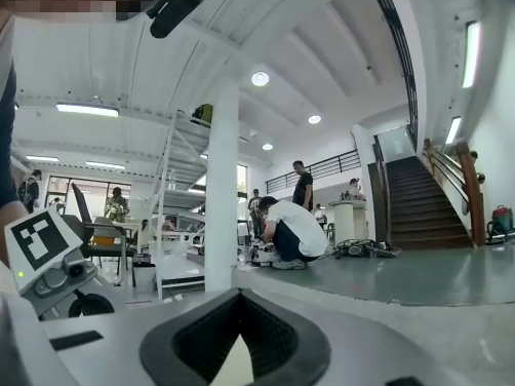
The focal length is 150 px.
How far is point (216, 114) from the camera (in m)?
1.615
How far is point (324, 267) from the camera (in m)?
1.258
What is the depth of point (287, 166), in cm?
823.1
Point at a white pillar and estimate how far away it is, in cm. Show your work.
Location: (221, 192)
Edge pixels: (206, 184), (236, 185)
Apparent size = √((236 − 206)² + (185 − 184)²) = 30 px
Physical size ≈ 29.8 cm
Depth = focal length × physical size ÷ apparent size = 150 × 29.8 ÷ 30 = 149.0 cm
